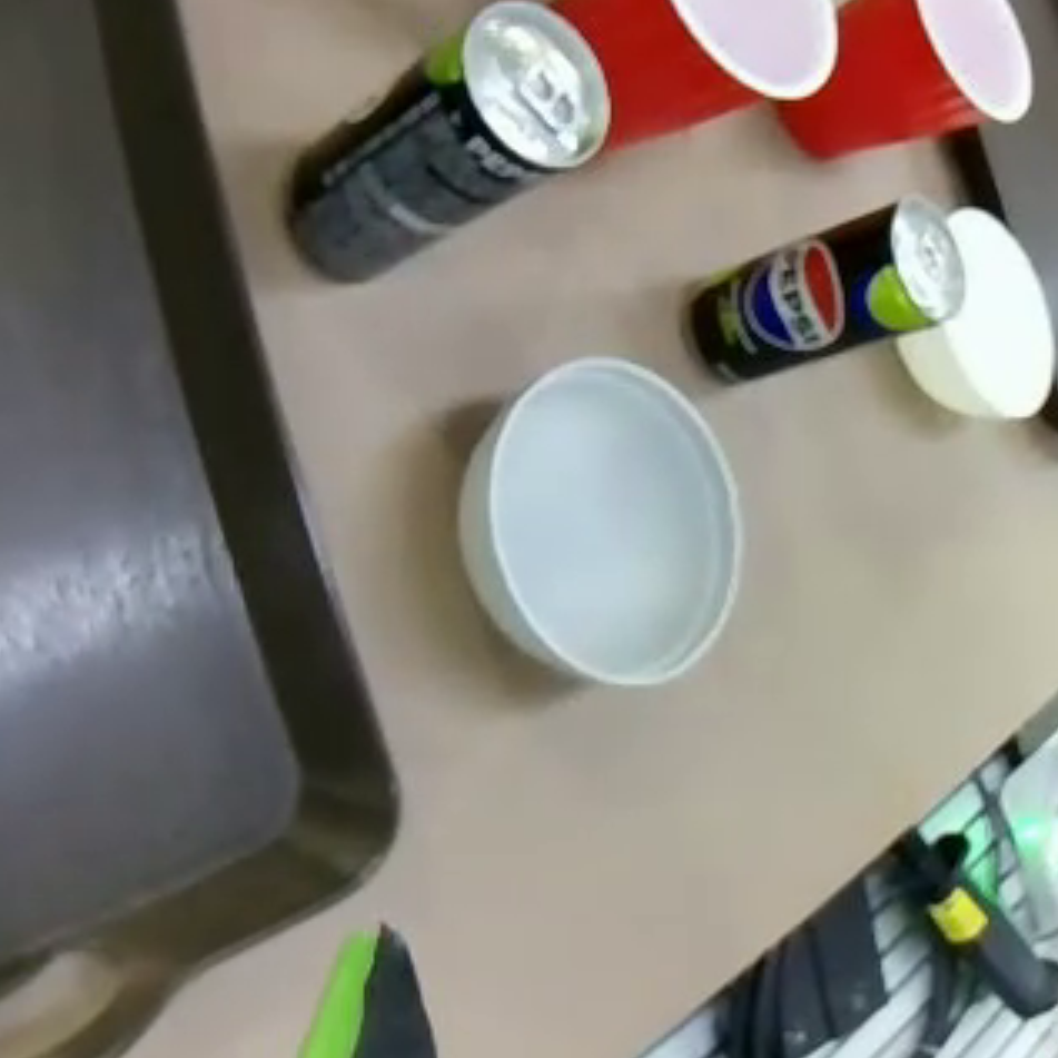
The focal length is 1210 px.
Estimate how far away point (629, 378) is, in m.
0.462
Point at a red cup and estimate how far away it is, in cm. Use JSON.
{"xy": [932, 41], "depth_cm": 52.4}
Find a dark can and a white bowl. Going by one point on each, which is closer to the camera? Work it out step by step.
Dark can: pixel (502, 108), depth ≈ 32.9 cm
White bowl: pixel (599, 492), depth ≈ 46.2 cm
Comparison: 32.9 < 46.2
Closer: dark can
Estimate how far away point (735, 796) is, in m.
0.513
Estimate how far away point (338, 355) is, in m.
0.423
